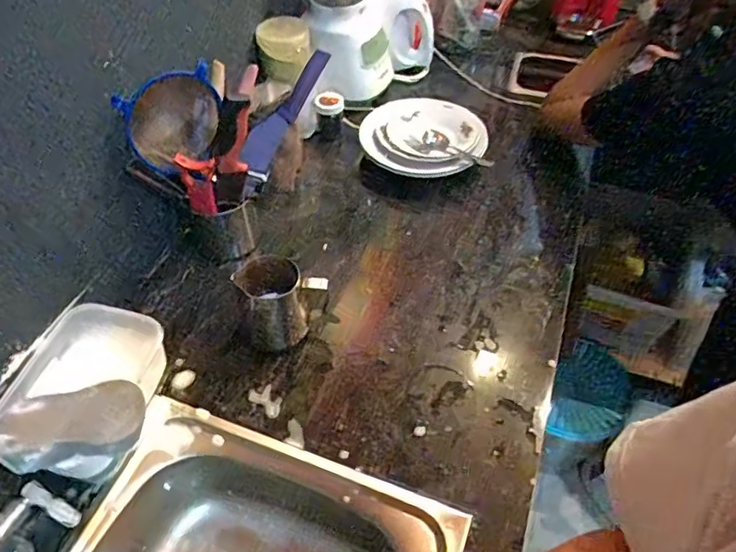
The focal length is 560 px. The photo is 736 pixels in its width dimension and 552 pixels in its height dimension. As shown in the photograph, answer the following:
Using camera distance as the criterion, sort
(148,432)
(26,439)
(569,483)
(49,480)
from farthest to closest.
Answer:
1. (569,483)
2. (148,432)
3. (49,480)
4. (26,439)

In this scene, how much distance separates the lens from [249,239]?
0.85 metres

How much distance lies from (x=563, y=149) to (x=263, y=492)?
30.32 inches

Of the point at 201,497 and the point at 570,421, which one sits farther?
the point at 570,421

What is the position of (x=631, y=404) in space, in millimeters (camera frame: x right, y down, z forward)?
(714, 349, 1577)

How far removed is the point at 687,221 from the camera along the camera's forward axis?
4.379ft

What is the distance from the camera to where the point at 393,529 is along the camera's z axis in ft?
2.01

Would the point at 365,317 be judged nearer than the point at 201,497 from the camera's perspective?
No

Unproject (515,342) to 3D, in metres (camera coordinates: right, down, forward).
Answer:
(0.203, 0.091, 0.791)

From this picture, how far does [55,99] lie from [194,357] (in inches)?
14.50

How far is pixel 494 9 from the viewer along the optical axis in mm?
1414

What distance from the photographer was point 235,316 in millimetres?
772

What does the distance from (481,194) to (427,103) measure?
201mm

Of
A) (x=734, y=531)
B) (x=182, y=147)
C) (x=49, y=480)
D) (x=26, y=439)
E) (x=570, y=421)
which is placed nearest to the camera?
(x=734, y=531)

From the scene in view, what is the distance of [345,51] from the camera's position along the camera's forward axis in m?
1.06

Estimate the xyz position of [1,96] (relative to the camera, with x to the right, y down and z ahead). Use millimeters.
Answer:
(-426, -209, 627)

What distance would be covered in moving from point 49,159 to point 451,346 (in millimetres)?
579

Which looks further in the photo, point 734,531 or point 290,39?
point 290,39

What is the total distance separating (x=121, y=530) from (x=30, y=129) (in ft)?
1.68

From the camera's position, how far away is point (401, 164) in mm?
980

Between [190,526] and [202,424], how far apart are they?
14.0cm

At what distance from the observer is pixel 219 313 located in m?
0.77

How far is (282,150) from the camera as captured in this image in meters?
0.80
